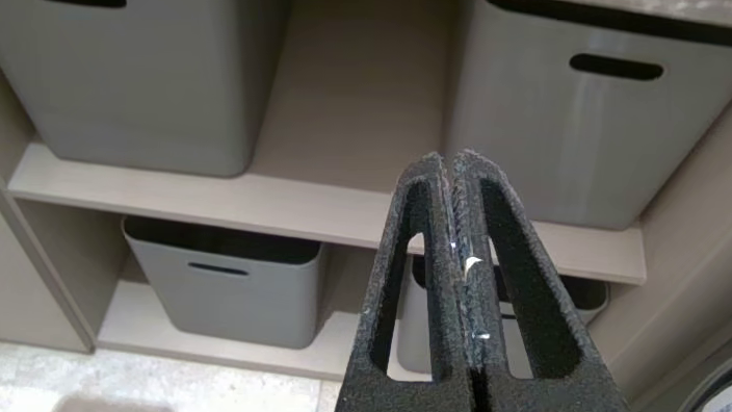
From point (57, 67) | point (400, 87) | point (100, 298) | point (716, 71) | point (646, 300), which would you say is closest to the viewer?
point (716, 71)

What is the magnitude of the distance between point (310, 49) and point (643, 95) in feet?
1.570

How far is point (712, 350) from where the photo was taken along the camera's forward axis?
671 millimetres

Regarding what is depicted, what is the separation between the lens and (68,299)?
3.201 ft

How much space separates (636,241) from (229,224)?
1.547 feet

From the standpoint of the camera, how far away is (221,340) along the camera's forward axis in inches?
44.04

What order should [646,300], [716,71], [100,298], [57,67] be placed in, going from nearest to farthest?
[716,71], [57,67], [646,300], [100,298]

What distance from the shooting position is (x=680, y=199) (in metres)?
0.699

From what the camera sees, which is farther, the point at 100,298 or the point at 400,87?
the point at 100,298

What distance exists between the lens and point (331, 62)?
917 mm

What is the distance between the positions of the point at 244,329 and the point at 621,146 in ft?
2.142

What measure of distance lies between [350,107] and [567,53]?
0.367m

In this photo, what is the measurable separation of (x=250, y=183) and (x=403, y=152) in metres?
0.190

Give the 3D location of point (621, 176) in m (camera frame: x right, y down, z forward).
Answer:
(0.264, -0.032, 0.693)

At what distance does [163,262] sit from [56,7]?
15.88 inches

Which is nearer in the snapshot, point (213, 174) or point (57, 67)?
point (57, 67)

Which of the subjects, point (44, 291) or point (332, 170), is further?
point (44, 291)

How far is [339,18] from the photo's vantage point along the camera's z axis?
968 millimetres

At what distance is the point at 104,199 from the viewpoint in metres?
0.769

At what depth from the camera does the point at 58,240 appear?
35.68 inches

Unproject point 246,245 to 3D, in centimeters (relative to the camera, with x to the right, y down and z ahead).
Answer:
(-15.3, 4.9, 88.3)

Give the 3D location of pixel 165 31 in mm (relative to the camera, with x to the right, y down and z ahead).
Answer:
(-173, -151, 592)

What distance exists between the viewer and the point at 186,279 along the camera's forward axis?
93.4cm
